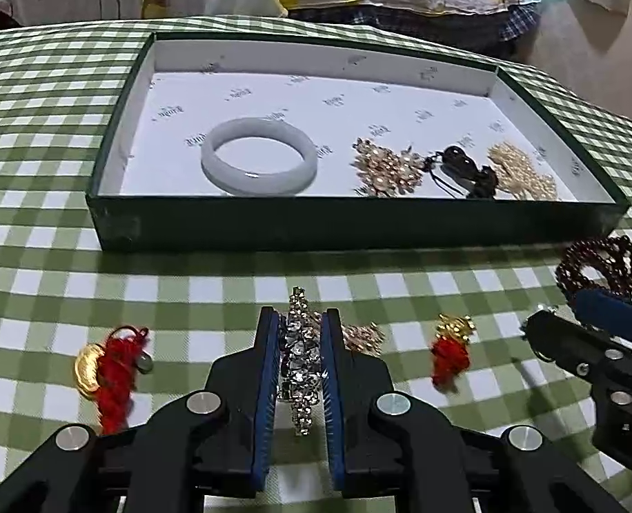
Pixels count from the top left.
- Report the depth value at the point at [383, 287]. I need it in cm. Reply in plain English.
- The estimated depth of the point at [383, 287] from the camera is 19.9 centimetres.
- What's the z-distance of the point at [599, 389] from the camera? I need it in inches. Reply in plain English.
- Seen from the camera, the point at [599, 389] lies at a depth of 4.5 inches.
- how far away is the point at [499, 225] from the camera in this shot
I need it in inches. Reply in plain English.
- The point at [499, 225] appears at a camera distance of 8.5 inches.
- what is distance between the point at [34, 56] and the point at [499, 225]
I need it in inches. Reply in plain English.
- The estimated distance from the point at [499, 225] to the point at [34, 56] is 16.4 inches.
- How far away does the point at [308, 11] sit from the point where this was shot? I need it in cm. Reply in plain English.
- From where the picture was taken, the point at [308, 11] is about 54.8 centimetres away.
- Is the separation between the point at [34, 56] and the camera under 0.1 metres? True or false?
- false
